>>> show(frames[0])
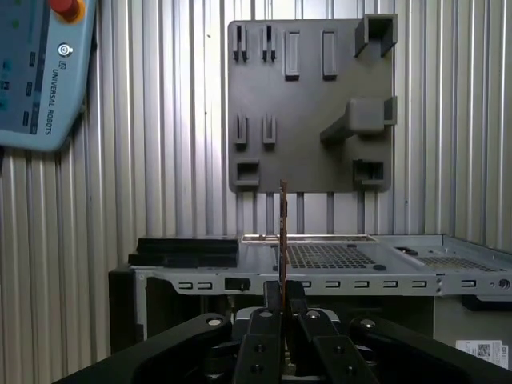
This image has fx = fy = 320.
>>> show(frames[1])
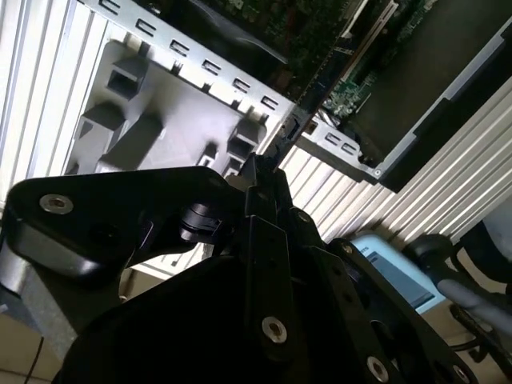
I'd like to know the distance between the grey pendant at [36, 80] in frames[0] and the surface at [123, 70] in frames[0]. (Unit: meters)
0.102m
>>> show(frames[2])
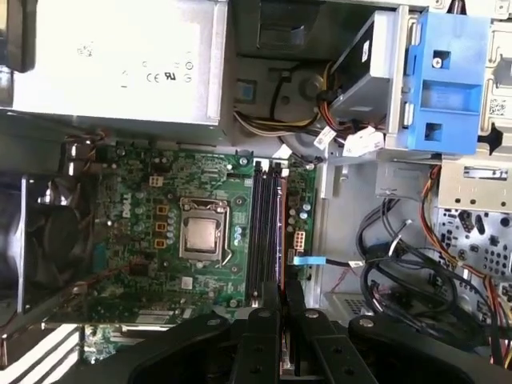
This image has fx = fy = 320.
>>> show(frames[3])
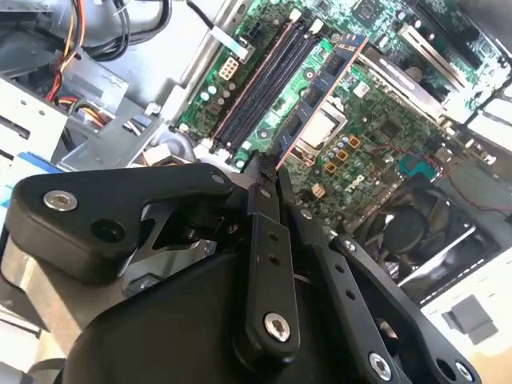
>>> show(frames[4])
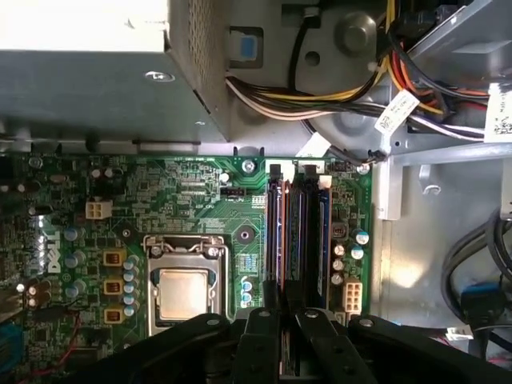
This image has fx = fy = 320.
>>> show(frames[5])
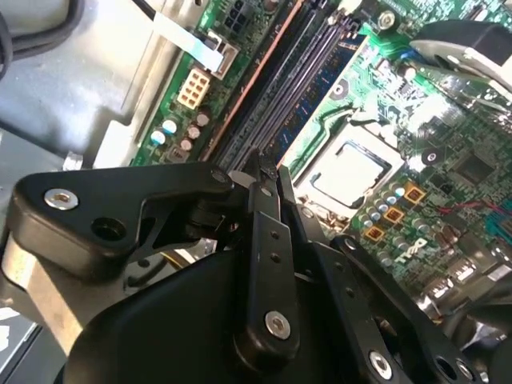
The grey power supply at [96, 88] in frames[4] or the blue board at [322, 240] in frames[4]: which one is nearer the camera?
the grey power supply
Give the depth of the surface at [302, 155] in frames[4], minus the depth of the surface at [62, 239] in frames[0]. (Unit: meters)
-0.214m
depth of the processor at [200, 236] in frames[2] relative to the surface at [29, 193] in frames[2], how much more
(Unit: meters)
0.140m
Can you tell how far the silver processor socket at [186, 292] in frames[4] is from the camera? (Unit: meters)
0.197m
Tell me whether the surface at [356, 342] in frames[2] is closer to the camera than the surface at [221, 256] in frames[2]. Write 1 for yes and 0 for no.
1
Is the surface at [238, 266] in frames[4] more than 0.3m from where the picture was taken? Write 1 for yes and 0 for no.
0
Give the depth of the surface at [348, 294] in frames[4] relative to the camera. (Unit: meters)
0.194m
